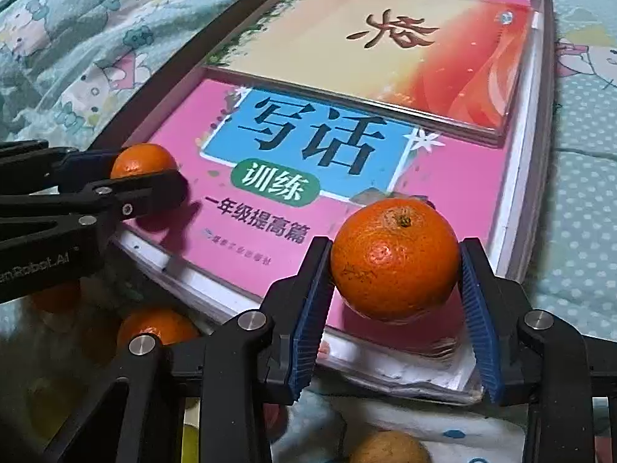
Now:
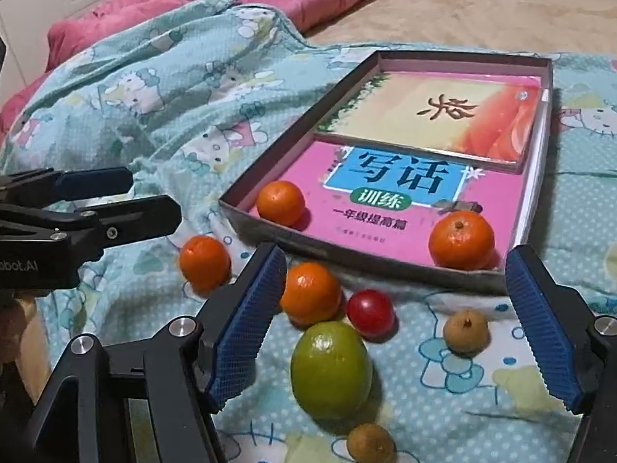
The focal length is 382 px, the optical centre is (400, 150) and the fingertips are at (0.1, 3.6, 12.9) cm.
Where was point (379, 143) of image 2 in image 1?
[286, 85]
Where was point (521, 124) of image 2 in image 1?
[503, 62]
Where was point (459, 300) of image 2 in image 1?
[386, 413]
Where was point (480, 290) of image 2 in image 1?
[424, 404]
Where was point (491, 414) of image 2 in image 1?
out of view
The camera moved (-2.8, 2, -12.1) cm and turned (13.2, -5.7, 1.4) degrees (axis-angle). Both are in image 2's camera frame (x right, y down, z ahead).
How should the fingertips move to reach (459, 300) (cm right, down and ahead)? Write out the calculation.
Same point in image 1: (386, 413)
Lens distortion: too large to triangulate
Estimated depth ≈ 19.9 cm
Right of the camera ≈ 3.3 cm
Down from the camera ≈ 8.4 cm
Offset = (right, down, depth) - fingertips = (3.3, 8.4, 19.9) - (0.1, 3.6, 12.9) = (3.2, 4.8, 7.0) cm
If I closed now, would that point be between the fingertips? no
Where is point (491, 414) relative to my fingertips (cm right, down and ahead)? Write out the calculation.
Same point in image 1: out of view, so can't triangulate
Estimated depth ≈ 14.7 cm
Right of the camera ≈ 4.4 cm
Down from the camera ≈ 12.7 cm
Offset = (right, down, depth) - fingertips = (4.4, 12.7, 14.7) - (0.1, 3.6, 12.9) = (4.3, 9.1, 1.8) cm
If I closed now, would that point be between the fingertips? no
